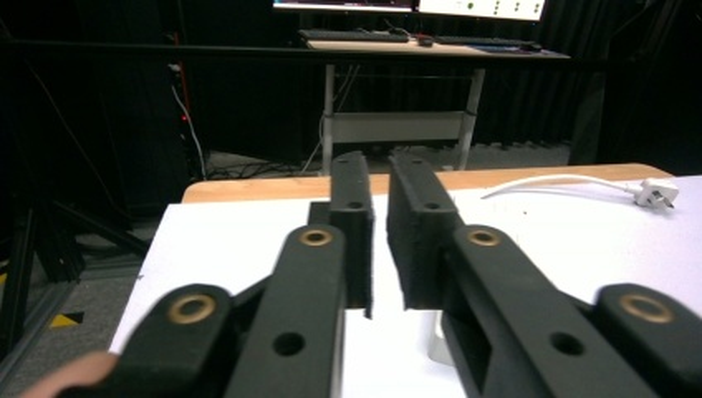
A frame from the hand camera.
How far away from the viewer does the spot at [557, 123] sit?
a) 3.9 metres
b) 2.4 metres
c) 1.5 metres
Answer: b)
Distance, the spot at [381, 105] to the power strip at [431, 340]?
a) 1.2 metres
b) 2.0 metres
Answer: b)
What distance separates the spot at [639, 78] from the spot at [631, 256]?
a) 4.7 metres
b) 0.5 metres
c) 2.3 metres
d) 1.1 metres
Answer: d)
How much distance separates the camera from the spot at [78, 337]?
a) 1.0 metres
b) 0.6 metres
c) 0.4 metres
Answer: a)
Q: distance between the spot at [78, 337] and the spot at [444, 110]?
a) 2.0 metres
b) 1.2 metres
Answer: a)
How much distance separates the camera from the spot at [639, 78]?
a) 0.3 metres
b) 0.2 metres
c) 0.6 metres
d) 1.1 metres
Answer: d)
From the camera, how far is the spot at [631, 256]?
a) 0.2 metres
b) 0.4 metres
Answer: b)
